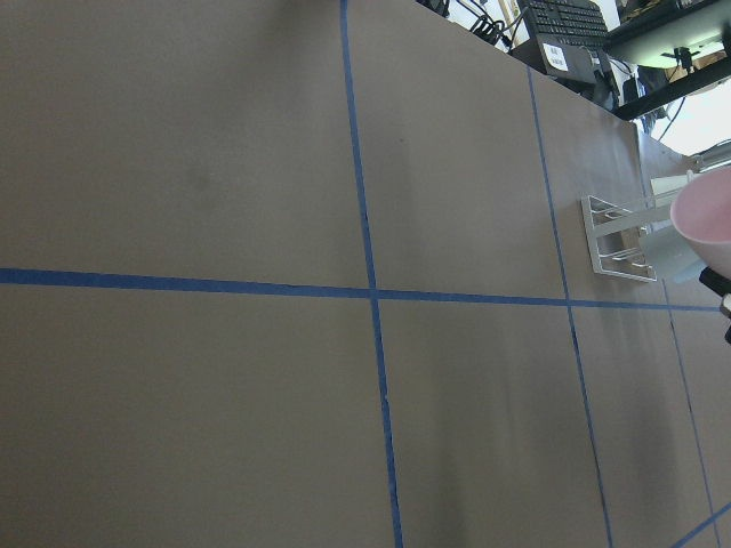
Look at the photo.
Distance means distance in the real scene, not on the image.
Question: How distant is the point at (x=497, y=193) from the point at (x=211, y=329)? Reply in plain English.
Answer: The distance from the point at (x=211, y=329) to the point at (x=497, y=193) is 18.3 inches.

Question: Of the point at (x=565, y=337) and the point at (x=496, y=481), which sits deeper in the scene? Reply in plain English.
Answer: Between the point at (x=496, y=481) and the point at (x=565, y=337), the one that lies farther from the camera is the point at (x=565, y=337).

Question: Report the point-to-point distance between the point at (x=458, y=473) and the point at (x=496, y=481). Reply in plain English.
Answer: The point at (x=458, y=473) and the point at (x=496, y=481) sit about 2.6 inches from each other.

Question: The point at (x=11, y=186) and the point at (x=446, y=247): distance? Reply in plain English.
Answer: In the real scene, the point at (x=11, y=186) and the point at (x=446, y=247) are separated by 17.1 inches, point to point.

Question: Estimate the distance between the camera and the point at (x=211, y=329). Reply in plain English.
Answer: Relative to the camera, the point at (x=211, y=329) sits at a depth of 16.4 inches.

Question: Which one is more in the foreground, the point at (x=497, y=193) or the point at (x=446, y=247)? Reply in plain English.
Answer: Looking at the point at (x=497, y=193) and the point at (x=446, y=247), the camera sits closer to the point at (x=446, y=247).

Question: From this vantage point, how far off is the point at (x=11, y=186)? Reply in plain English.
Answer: The point at (x=11, y=186) appears at a camera distance of 13.7 inches.

